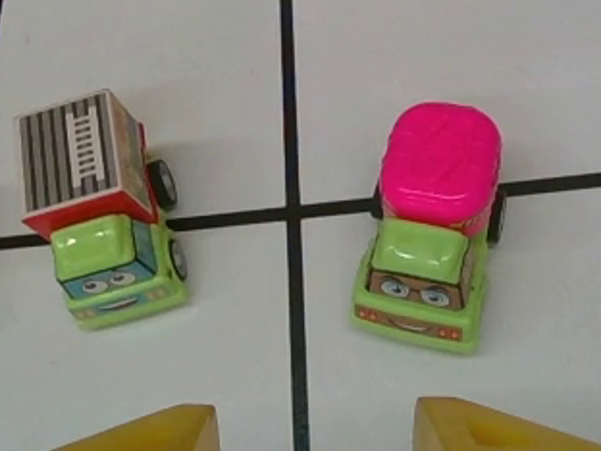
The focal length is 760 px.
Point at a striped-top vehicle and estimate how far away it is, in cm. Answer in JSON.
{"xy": [99, 193], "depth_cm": 17.6}
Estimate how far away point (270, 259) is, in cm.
20.0
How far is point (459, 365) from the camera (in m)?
0.179
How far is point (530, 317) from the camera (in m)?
0.181
